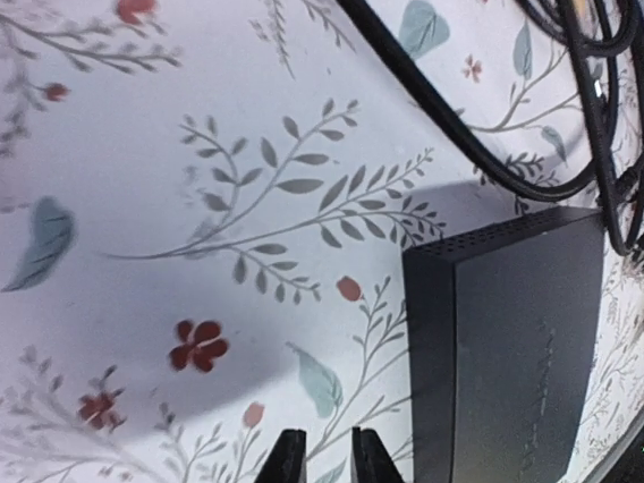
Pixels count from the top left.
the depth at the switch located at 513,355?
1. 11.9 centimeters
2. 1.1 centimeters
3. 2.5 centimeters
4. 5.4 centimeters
1.

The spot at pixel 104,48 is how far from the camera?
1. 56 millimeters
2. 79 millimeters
2.

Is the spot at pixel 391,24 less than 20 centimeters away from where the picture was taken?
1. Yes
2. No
1.

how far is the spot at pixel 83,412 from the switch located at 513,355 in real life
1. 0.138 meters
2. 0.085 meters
1.

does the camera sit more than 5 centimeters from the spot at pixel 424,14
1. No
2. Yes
2.

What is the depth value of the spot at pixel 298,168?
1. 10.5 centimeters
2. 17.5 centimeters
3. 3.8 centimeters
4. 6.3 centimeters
1.

